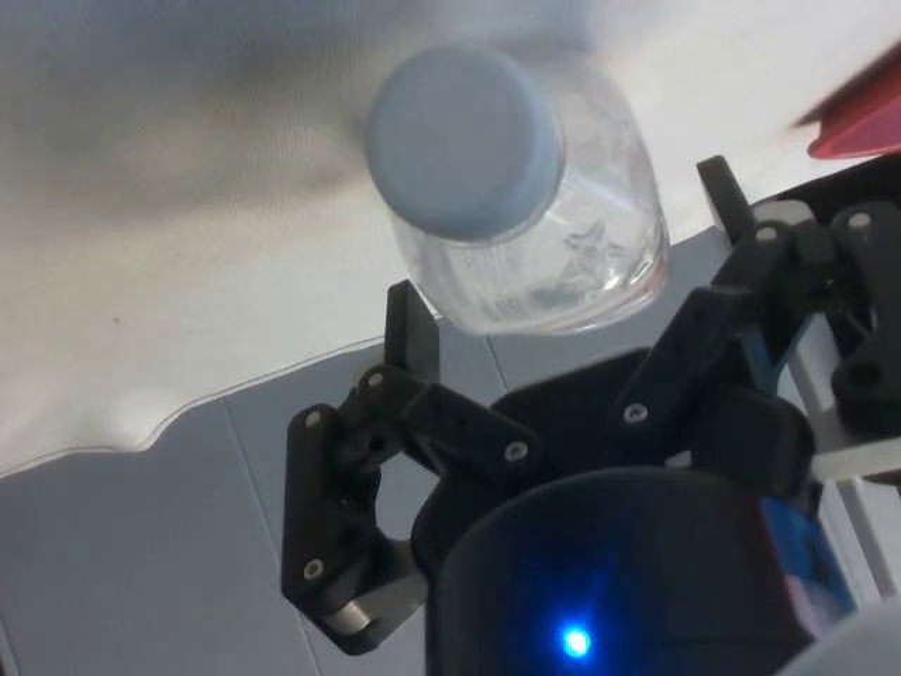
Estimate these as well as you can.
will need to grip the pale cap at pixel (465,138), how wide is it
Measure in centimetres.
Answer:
3.2 centimetres
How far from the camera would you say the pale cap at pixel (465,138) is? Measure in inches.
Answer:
5.6 inches
